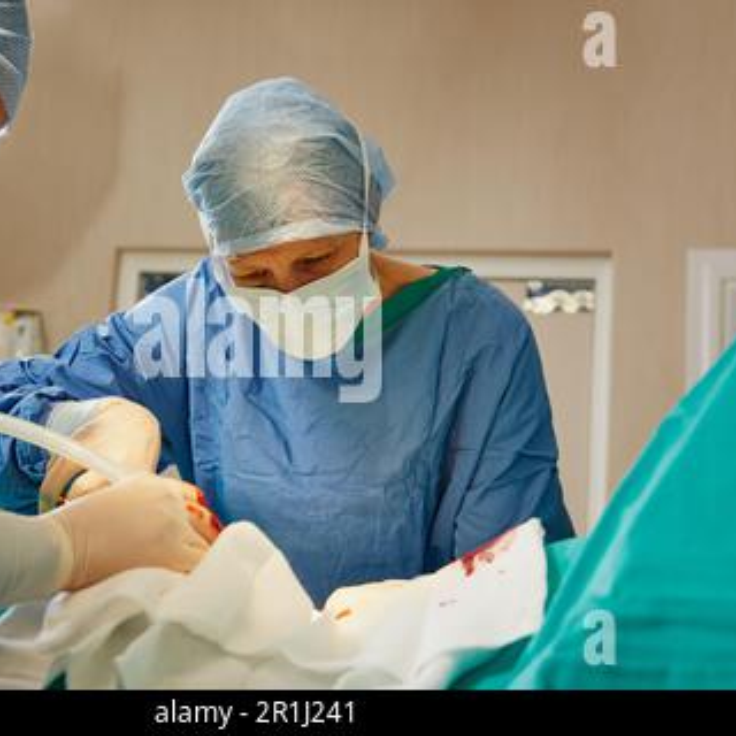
Side to side, the width of the surgical face mask seen at 313,302 is about 17 centimeters.
Side to side, the width of the blue surgical cap seen at 284,171 is about 24 centimeters.
Between the latex glove seen at 90,541 and the surgical face mask seen at 313,302, the one that lies farther from the camera is the surgical face mask.
